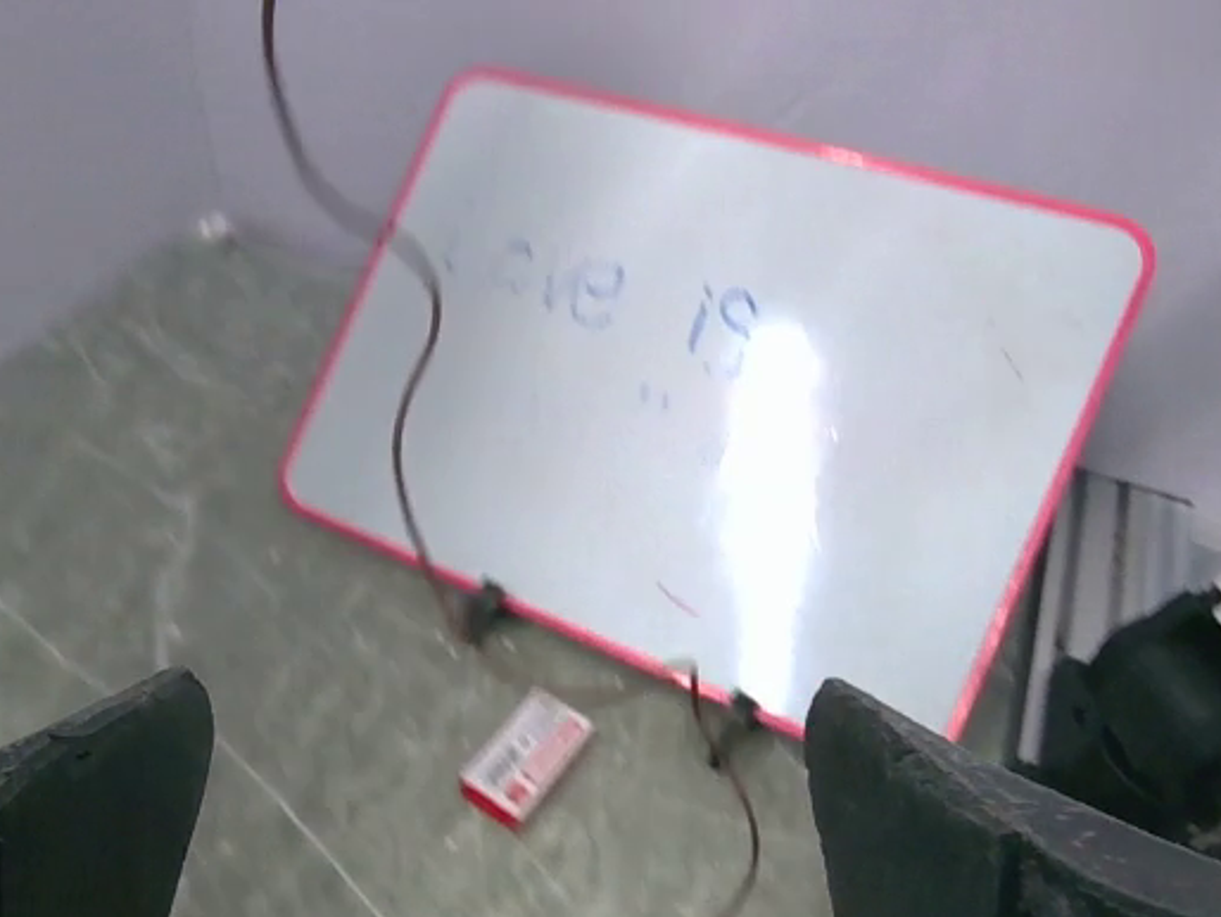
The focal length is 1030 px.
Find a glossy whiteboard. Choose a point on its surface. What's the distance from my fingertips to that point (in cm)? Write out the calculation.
Where the fingertips would meet: pixel (503, 697), depth ≈ 14.9 cm
Glossy whiteboard: pixel (782, 343), depth ≈ 54.6 cm
Forward = object depth − fingertip depth = 54.6 − 14.9 = 39.7 cm
Right of the fingertips ≈ 13.2 cm
Down from the fingertips ≈ -14.2 cm
Distance = √(forward² + right² + down²) = √(39.7² + 13.2² + (-14.2)²) = 44.2 cm
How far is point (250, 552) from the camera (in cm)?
62.0
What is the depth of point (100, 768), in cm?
11.3
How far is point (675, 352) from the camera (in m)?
0.565
